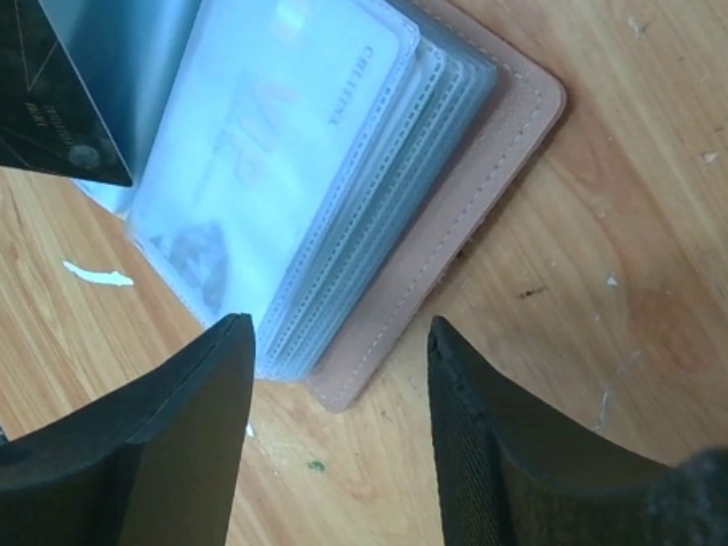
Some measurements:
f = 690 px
Question: I want to know how far the spot at (x=490, y=74) is from the camera. Round it.
Answer: 13 centimetres

Question: Check which of the spot at (x=275, y=132) and the spot at (x=74, y=264) is farther from the camera.
Answer: The spot at (x=74, y=264)

Question: Which one is more distant from the lens: the spot at (x=344, y=533) or the spot at (x=405, y=315)?
Answer: The spot at (x=344, y=533)

Question: What's the depth to the spot at (x=159, y=188)? Round it.
Answer: 18 centimetres

Question: Range to the spot at (x=211, y=219)? Round it.
Answer: 17 centimetres

